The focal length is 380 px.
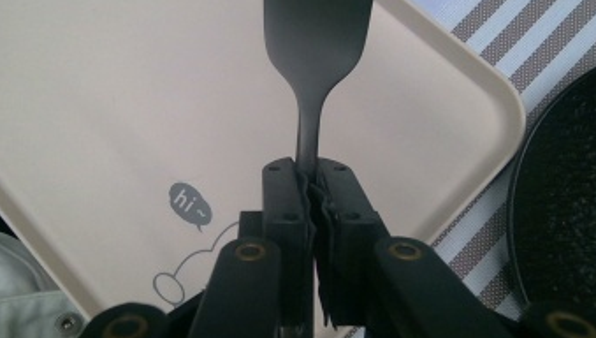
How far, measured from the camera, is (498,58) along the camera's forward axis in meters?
0.244

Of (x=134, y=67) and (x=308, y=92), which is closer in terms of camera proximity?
(x=308, y=92)

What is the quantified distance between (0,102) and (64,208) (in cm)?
8.8

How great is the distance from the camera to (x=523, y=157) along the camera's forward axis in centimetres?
21.1

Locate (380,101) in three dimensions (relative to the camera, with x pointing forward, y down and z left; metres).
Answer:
(0.239, -0.042, -0.050)

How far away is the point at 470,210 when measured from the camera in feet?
0.760

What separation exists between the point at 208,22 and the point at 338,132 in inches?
4.47

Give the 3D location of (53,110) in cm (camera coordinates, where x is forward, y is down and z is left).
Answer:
(24.0, -3.9, 16.2)

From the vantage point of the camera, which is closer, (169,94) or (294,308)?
(294,308)

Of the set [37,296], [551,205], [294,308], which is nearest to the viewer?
[294,308]

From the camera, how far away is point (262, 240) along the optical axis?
7.4 cm

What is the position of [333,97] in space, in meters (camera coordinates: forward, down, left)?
(0.239, -0.044, -0.021)

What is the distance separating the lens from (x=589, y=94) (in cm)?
21.9

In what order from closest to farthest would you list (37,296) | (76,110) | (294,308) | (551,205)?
(294,308)
(551,205)
(76,110)
(37,296)

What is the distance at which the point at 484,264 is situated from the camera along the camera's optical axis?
22.6 cm

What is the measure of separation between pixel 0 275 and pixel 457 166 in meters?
0.326

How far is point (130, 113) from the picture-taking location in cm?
24.0

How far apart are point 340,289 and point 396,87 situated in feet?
0.608

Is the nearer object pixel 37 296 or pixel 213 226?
pixel 213 226

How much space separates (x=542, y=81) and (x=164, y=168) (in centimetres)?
23.7

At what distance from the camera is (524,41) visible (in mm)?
245

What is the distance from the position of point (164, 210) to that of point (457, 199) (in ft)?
0.566

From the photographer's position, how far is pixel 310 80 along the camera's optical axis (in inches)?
3.70
